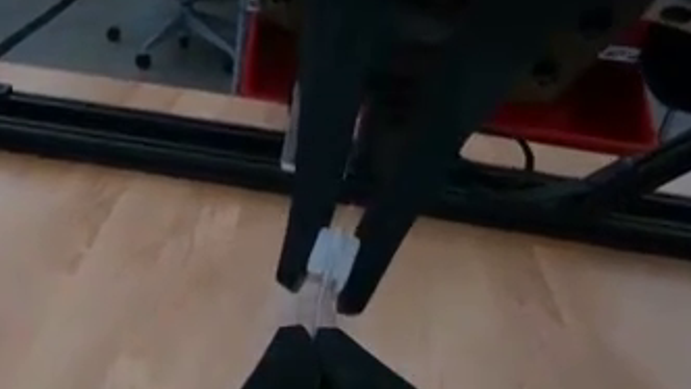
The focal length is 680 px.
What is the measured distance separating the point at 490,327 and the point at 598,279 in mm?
116

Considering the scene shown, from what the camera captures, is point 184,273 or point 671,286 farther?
point 671,286

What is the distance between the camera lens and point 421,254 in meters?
0.48

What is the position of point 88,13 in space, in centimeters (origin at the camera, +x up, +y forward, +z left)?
(93.6, 338.2, 132.5)

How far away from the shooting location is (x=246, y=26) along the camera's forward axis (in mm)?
1861

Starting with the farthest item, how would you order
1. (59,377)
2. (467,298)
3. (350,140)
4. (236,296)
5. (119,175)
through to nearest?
(119,175)
(467,298)
(236,296)
(59,377)
(350,140)

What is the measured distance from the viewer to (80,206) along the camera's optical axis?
1.464 feet

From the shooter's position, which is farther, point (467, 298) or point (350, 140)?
point (467, 298)

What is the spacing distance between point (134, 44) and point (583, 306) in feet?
9.79

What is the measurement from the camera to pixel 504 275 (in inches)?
18.65

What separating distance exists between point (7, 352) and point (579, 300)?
1.169ft

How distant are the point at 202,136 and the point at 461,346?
0.882ft

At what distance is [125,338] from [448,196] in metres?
0.27

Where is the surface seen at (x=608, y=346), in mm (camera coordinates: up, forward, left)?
(-93, 428, -158)

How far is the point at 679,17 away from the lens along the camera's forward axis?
0.507ft

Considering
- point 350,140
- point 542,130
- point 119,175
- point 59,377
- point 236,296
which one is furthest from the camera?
point 542,130

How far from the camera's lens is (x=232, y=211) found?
0.48m

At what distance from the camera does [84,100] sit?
0.55m

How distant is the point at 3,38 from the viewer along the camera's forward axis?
2.89m

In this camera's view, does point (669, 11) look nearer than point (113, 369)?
Yes

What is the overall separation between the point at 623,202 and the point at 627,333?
12.2 cm

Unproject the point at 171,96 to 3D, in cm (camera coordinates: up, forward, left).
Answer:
(9.4, 63.5, 16.7)

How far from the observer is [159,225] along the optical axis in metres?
0.45
